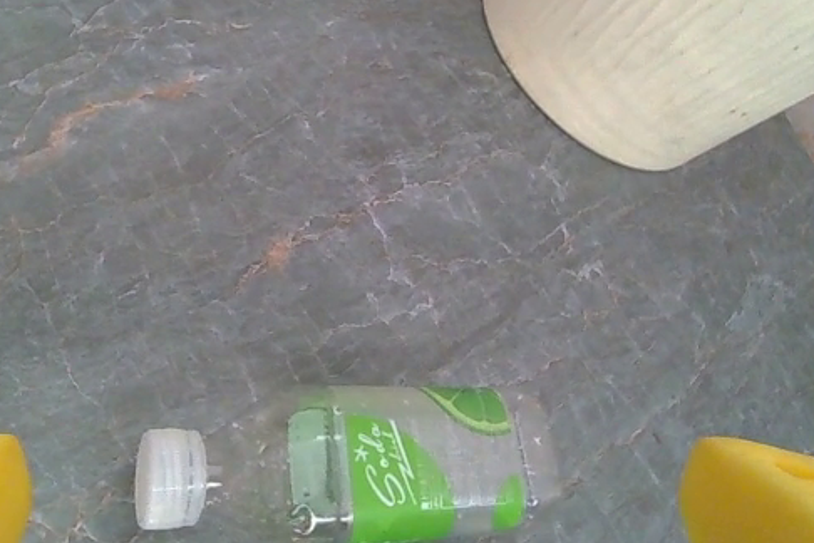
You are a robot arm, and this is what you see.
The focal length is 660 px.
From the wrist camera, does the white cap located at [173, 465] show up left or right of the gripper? The answer is left.
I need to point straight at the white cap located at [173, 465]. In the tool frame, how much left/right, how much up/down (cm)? Move the gripper 5.8 cm to the left and 9.1 cm down.
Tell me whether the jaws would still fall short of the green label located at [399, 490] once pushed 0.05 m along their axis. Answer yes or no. yes
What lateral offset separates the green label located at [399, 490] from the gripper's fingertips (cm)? About 1.6 cm to the right, I think.
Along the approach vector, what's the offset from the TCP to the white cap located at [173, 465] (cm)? About 8.7 cm, forward only.
